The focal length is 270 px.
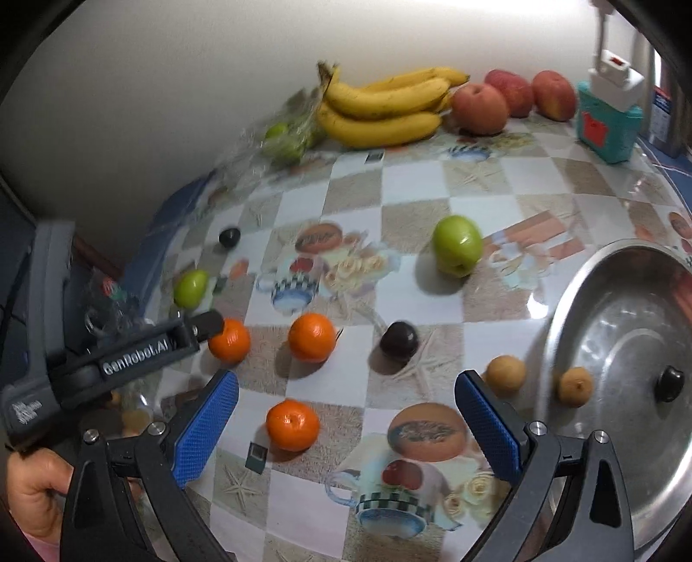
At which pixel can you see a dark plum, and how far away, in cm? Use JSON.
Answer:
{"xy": [399, 340], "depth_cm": 16.9}

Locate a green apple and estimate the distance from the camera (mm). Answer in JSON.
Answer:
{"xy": [457, 245], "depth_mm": 166}

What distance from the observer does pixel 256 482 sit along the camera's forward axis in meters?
0.17

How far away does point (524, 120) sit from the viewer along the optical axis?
24.2cm

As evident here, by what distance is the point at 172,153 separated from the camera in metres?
0.49

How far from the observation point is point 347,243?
0.25m

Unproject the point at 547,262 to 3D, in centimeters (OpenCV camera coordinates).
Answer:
(16.1, -2.8, 16.4)

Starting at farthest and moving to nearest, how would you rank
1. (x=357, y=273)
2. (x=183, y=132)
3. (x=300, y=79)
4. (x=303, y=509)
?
(x=183, y=132)
(x=300, y=79)
(x=357, y=273)
(x=303, y=509)

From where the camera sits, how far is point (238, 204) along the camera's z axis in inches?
14.34

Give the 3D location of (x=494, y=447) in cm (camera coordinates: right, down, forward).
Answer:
(5.1, 5.1, 6.9)

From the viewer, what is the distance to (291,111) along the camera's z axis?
388 millimetres

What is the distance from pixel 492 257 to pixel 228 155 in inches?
18.11

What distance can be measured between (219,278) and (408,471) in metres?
0.29

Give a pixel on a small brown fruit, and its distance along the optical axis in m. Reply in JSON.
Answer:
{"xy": [505, 374], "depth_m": 0.129}

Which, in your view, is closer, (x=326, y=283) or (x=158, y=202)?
(x=326, y=283)

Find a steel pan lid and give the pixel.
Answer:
(640, 376)

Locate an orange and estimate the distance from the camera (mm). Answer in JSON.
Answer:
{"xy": [292, 425], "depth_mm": 158}

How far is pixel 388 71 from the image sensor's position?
303 mm

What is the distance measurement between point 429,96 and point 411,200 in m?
0.15

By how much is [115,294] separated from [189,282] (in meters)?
0.23

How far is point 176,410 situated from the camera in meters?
0.24

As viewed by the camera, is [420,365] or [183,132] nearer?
[420,365]

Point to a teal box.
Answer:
(608,126)
